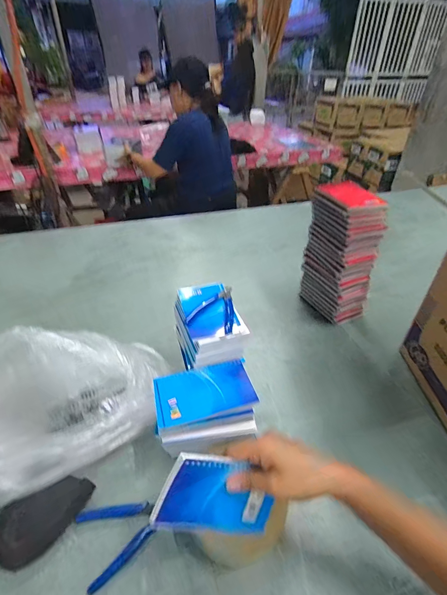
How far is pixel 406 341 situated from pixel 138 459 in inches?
21.73

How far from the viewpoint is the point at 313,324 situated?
2.479 ft

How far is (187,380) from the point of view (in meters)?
0.464

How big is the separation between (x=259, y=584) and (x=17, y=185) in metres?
2.128

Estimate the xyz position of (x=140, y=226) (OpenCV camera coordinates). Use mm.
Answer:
(-303, -262, 1157)

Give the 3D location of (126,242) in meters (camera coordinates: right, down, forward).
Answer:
(-0.326, -0.187, 1.065)

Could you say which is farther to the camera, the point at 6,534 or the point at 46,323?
the point at 46,323

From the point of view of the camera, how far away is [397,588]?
1.211 feet

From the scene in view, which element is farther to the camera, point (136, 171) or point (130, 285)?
point (136, 171)

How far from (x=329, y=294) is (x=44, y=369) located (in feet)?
1.931

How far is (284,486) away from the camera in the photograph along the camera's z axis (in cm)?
30.7

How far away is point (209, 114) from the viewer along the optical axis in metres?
1.529

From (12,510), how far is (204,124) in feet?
5.260

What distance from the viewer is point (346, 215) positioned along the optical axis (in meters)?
0.593

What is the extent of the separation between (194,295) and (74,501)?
0.341 m

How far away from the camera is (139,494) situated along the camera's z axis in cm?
44.2

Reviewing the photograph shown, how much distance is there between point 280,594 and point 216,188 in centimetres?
162.2

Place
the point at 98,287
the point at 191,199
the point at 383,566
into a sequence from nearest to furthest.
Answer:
1. the point at 383,566
2. the point at 98,287
3. the point at 191,199

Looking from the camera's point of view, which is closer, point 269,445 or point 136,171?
point 269,445

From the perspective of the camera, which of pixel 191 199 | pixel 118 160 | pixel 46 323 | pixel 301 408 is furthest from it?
pixel 118 160

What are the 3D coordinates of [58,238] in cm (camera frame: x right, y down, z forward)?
(-59.6, -21.3, 113.6)

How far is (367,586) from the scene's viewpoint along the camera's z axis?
37.3 centimetres

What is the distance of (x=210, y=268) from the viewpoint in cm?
90.7
